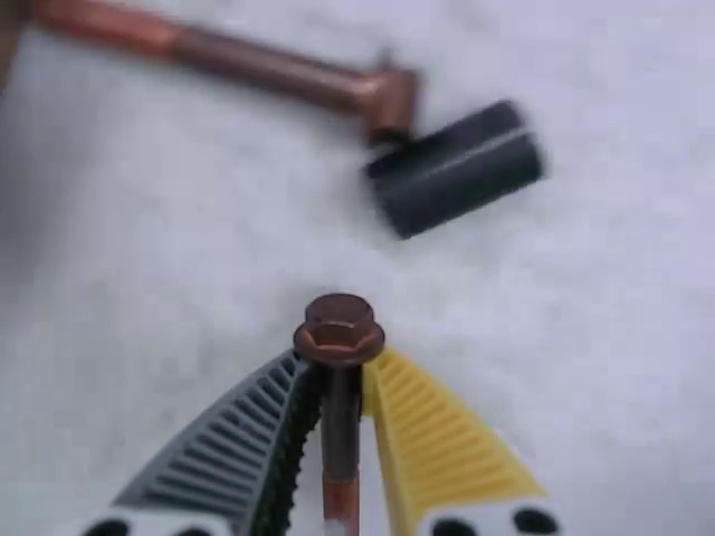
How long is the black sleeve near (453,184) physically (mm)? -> 38 mm
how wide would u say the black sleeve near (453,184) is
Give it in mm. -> 20 mm
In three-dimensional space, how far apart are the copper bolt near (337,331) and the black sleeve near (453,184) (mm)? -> 44 mm
